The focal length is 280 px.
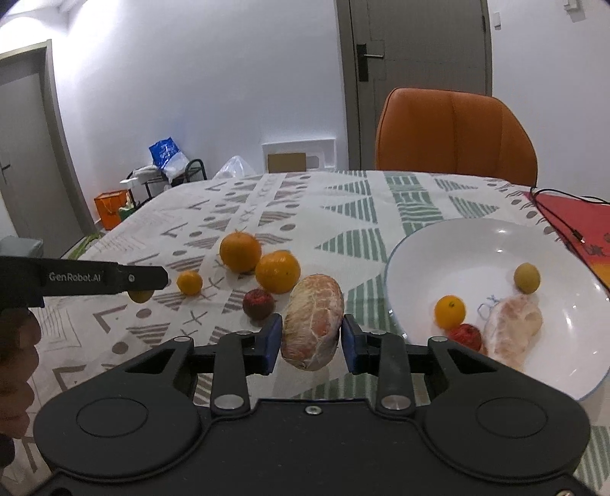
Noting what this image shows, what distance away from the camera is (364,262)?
10.21 inches

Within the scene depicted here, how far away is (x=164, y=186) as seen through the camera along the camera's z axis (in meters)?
1.68

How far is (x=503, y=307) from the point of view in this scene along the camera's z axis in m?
0.16

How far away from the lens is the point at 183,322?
0.22 m

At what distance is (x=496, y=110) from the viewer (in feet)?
1.77

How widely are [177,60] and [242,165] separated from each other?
857mm

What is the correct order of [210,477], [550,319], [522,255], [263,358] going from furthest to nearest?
[522,255]
[550,319]
[263,358]
[210,477]

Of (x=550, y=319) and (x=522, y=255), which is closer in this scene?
(x=550, y=319)

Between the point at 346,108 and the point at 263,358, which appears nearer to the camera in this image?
the point at 263,358

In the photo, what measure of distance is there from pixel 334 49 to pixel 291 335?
1.56 m

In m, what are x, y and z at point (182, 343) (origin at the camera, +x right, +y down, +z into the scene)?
(-0.042, 0.030, 0.081)

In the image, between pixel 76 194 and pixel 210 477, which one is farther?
pixel 76 194

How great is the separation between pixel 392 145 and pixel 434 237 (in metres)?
0.41

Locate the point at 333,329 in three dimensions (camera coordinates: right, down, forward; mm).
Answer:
(9, 34, 119)

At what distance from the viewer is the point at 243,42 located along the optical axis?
1.24 metres

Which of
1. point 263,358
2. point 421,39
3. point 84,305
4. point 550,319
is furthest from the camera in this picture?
point 421,39

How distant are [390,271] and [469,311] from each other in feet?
0.23

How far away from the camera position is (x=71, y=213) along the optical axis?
180.6cm

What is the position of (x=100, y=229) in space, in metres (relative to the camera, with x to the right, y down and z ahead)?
(-1.877, -0.191, 1.983)

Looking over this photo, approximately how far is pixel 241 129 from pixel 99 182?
144.8cm

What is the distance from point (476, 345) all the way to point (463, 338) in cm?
1.0

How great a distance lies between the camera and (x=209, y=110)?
4.910 feet

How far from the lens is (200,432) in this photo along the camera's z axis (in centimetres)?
4.5
